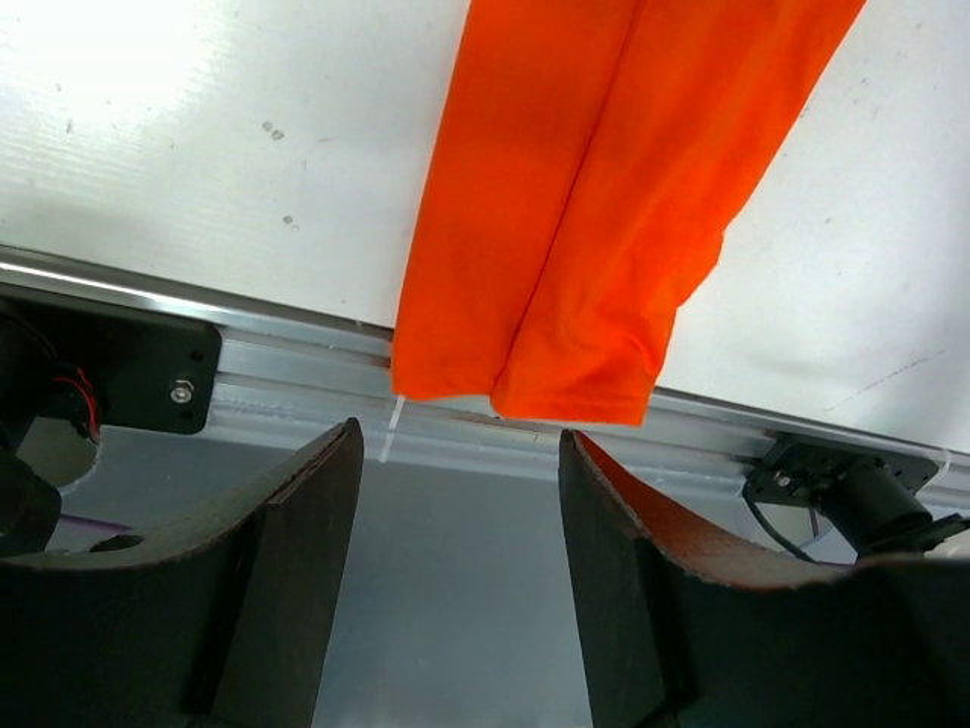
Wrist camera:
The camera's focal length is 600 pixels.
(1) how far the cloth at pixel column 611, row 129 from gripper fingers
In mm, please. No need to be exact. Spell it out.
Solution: one hundred ninety-seven millimetres
